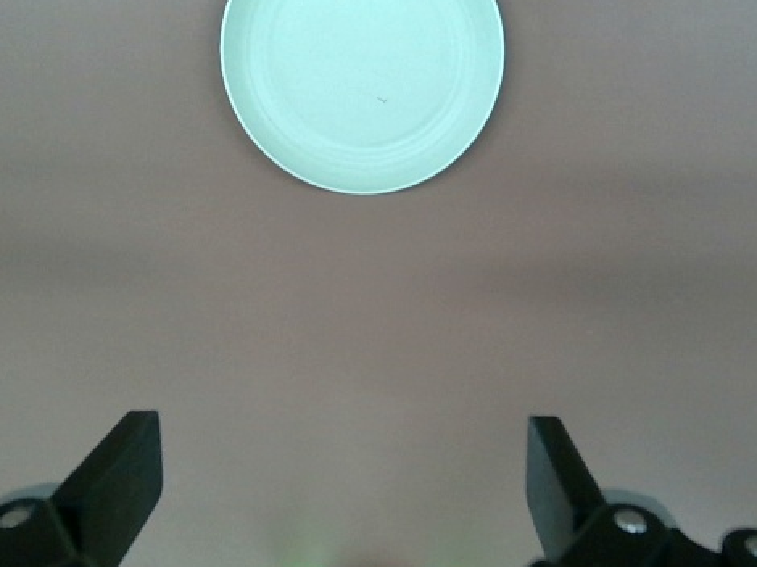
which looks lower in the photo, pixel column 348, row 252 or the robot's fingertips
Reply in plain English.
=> The robot's fingertips are lower in the photo.
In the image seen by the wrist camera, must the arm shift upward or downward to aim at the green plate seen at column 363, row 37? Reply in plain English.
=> Nudge it up.
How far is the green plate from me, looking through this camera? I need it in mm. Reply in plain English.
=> Around 510 mm.
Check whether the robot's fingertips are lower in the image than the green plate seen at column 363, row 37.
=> Yes.
